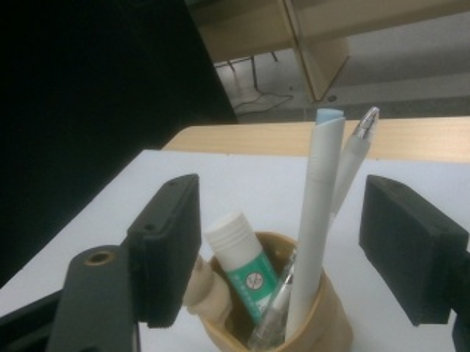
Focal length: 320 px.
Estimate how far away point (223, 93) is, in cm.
137.4
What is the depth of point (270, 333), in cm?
15.8
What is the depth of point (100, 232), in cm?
41.2
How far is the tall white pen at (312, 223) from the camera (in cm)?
13.5
